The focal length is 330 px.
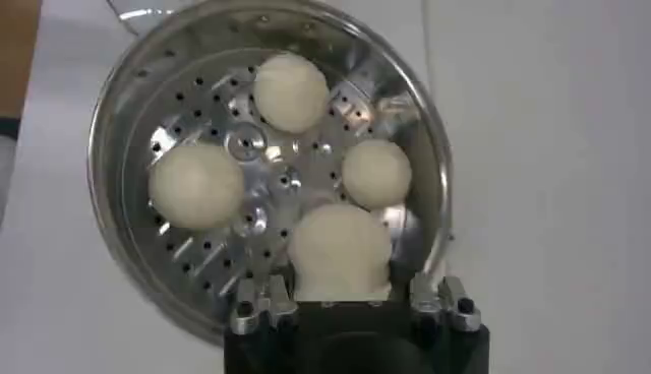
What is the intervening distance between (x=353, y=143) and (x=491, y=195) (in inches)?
14.38

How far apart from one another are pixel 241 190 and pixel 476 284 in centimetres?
43.6

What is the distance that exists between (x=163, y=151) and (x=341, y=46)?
0.641 ft

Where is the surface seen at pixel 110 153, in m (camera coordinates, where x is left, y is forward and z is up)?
(0.156, 0.235, 0.027)

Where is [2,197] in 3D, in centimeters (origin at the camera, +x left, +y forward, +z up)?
(39.3, 39.6, -0.7)

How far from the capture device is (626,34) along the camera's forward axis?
30.95 inches

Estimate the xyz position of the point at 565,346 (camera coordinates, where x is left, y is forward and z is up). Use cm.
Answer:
(-42.1, 58.1, -27.3)

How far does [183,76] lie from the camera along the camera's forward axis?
312mm

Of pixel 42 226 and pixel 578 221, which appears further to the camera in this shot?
pixel 578 221

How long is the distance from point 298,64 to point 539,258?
56.6cm

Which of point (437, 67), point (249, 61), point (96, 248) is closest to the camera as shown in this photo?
point (249, 61)

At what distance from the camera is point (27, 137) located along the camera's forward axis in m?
0.390

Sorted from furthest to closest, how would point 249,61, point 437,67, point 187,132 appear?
point 437,67 > point 249,61 > point 187,132

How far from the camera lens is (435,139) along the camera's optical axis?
1.031 feet

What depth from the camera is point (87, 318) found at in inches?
14.55

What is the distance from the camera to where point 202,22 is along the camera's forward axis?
0.872 ft

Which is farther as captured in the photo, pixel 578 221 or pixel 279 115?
pixel 578 221

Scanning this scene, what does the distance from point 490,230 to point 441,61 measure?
31.9 cm

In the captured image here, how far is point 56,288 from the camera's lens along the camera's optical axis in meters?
0.367

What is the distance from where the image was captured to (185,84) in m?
0.311

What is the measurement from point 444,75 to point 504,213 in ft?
0.899

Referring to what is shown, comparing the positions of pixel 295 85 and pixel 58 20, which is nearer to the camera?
pixel 295 85

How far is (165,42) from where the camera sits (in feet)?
0.828
